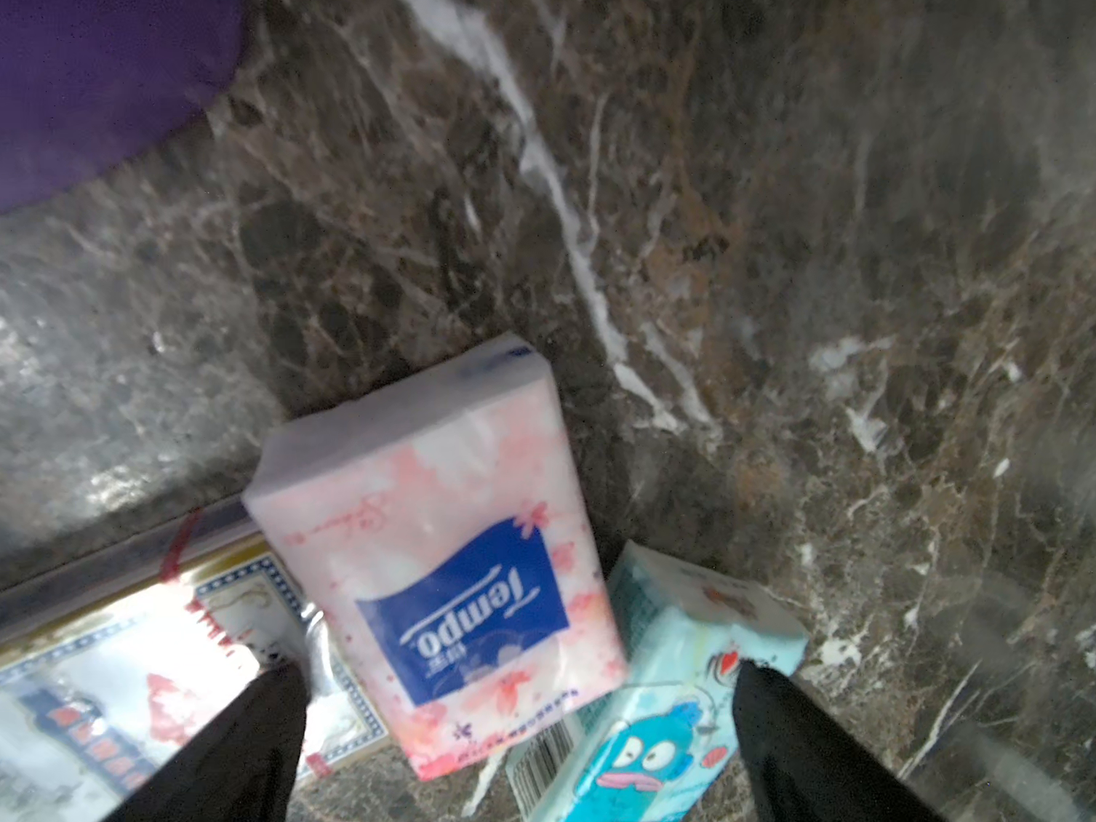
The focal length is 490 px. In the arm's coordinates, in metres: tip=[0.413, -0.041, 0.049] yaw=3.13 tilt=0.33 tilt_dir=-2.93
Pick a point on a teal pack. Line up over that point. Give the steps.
Teal pack: at (608, 778)
Going straight down, the gripper lands at: (517, 680)
Gap right in the image ~ 0.022 m
Gap up in the image ~ -0.039 m
Image right, in the arm's axes = (cos(yaw), sin(yaw)) = (cos(3.13), sin(3.13)) = (-1.000, 0.012)
Image up, in the arm's axes = (-sin(yaw), cos(yaw)) = (-0.012, -1.000)
Move = gap right * image right + gap up * image up = 0.022 * (-1.000, 0.012) + (-0.039) * (-0.012, -1.000) = (-0.022, 0.039) m
Target = tip + move = (0.413, -0.041) + (-0.022, 0.039) = (0.391, -0.002) m
Distance to move = sqrt((-0.022)**2 + 0.039**2) = 0.045 m
Lined up already (within 0.02 m)? 0.045 >= 0.02, so no
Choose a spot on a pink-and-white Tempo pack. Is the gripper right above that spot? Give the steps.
Pink-and-white Tempo pack: at (414, 493)
Going straight down, the gripper lands at: (517, 680)
Gap right in the image ~ -0.016 m
Gap up in the image ~ 0.042 m
Image right, in the arm's axes = (cos(yaw), sin(yaw)) = (cos(3.13), sin(3.13)) = (-1.000, 0.012)
Image up, in the arm's axes = (-sin(yaw), cos(yaw)) = (-0.012, -1.000)
Move = gap right * image right + gap up * image up = -0.016 * (-1.000, 0.012) + 0.042 * (-0.012, -1.000) = (0.015, -0.042) m
Target = tip + move = (0.413, -0.041) + (0.015, -0.042) = (0.428, -0.083) m
Distance to move = sqrt(0.015**2 + (-0.042)**2) = 0.045 m
Lined up (within 0.02 m)? 0.045 >= 0.02, so no
